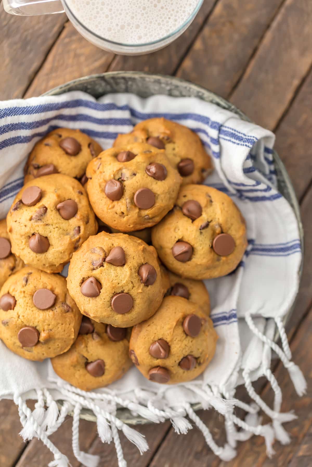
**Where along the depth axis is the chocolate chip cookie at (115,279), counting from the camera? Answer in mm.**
From the lens, the chocolate chip cookie at (115,279) is about 351mm away.

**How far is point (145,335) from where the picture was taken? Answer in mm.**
Seen from the camera, point (145,335) lies at a depth of 372mm.

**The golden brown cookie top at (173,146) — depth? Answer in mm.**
The golden brown cookie top at (173,146) is at a depth of 396mm.

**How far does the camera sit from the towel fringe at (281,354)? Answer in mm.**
From the viewpoint of this photo, the towel fringe at (281,354) is 403mm away.

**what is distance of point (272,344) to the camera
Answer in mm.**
From where the picture was taken, point (272,344) is about 396mm away.

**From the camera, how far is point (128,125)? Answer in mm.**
Point (128,125) has a depth from the camera of 412mm.

